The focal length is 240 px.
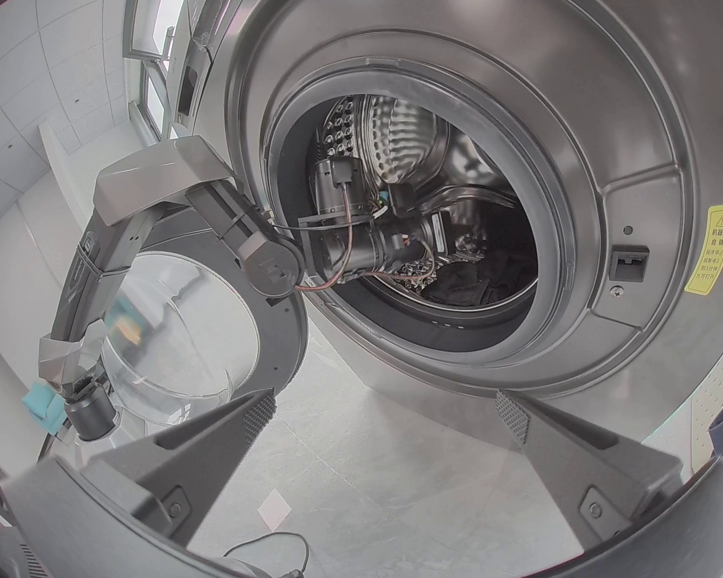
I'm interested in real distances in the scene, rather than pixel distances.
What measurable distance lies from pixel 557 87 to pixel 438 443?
1.961ft

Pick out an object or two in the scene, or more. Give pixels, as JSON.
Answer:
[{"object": "thin cable", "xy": [307, 549]}]

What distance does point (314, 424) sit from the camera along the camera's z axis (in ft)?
2.143

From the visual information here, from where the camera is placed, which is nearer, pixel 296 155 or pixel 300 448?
pixel 296 155

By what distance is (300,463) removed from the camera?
1.870 feet

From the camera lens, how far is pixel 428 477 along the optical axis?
1.373ft

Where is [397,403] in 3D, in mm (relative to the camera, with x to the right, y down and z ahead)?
(89, 300, 595)

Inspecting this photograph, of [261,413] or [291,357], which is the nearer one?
[261,413]

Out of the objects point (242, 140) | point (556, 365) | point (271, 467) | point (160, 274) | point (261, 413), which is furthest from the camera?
point (271, 467)

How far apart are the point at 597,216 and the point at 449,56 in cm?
11.1

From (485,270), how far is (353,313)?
0.762 feet

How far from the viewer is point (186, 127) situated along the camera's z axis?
0.288 meters

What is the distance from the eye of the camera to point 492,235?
42.2 centimetres

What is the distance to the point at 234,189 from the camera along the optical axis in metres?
0.209

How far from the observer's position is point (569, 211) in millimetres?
94

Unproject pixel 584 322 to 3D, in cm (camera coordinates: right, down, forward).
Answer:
(15.4, 2.7, 12.7)

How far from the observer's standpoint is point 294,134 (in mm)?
192

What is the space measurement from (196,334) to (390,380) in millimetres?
363
